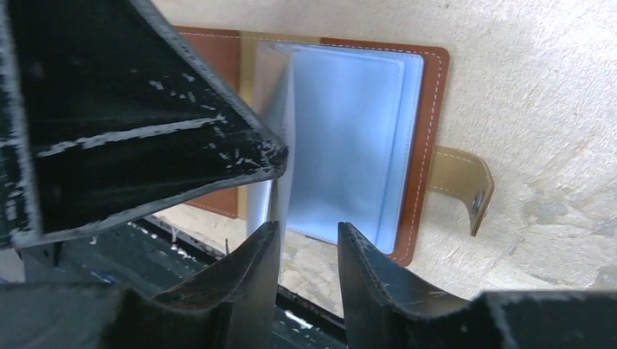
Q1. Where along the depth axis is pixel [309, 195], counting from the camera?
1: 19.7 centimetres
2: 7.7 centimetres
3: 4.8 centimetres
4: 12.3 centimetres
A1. 1

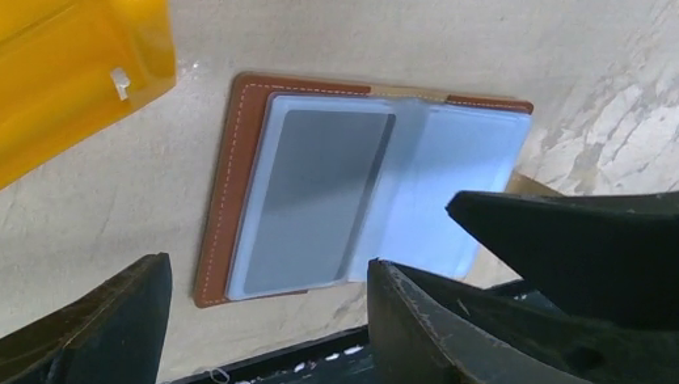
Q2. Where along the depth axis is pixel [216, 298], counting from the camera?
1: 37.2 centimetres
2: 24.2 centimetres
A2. 2

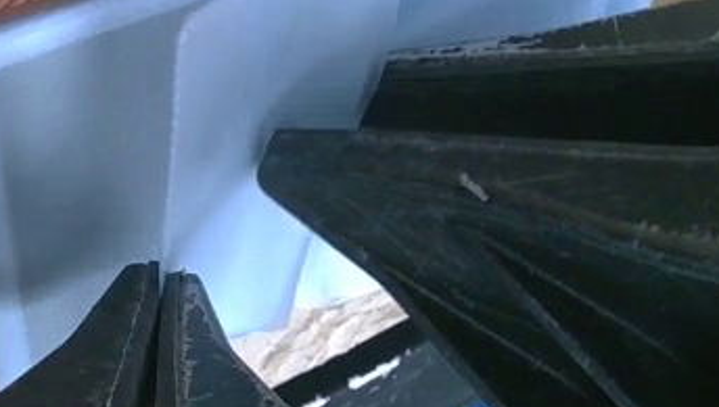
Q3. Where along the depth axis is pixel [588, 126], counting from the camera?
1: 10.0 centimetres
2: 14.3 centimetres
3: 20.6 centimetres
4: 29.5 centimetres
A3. 2

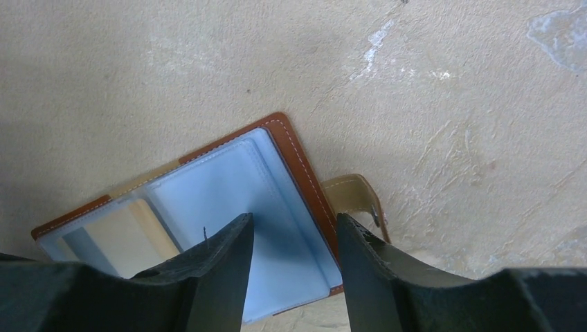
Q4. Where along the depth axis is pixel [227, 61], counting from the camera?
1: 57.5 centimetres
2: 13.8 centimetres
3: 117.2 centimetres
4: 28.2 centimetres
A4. 2

